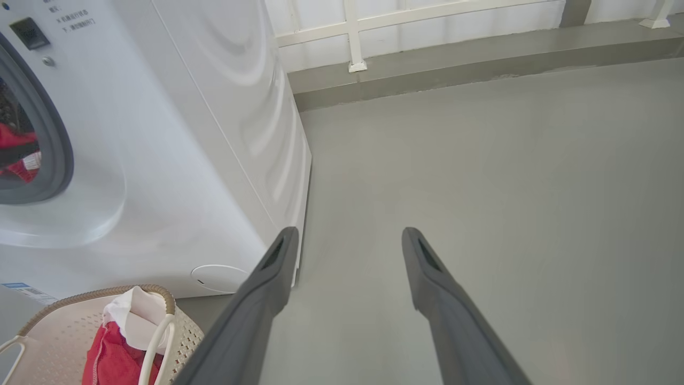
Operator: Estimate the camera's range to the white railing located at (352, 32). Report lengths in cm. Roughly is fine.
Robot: 93cm
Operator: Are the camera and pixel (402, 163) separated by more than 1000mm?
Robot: Nope
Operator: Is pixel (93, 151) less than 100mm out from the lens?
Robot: Nope
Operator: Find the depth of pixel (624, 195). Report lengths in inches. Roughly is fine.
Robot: 20in
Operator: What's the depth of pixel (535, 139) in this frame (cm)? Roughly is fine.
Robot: 67cm
